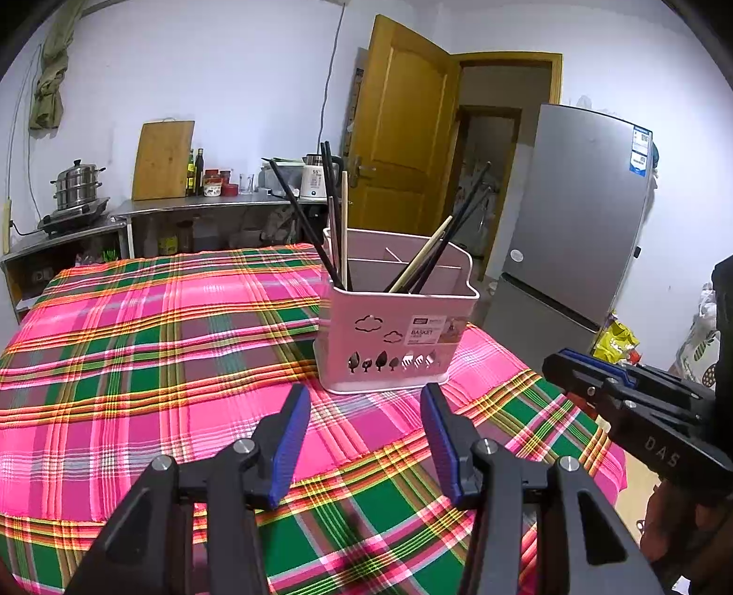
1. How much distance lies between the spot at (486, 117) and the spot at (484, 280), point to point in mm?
around 2013 millimetres
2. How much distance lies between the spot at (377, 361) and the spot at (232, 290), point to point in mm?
around 267 millimetres
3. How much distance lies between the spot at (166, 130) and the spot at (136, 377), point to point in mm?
around 1507 millimetres
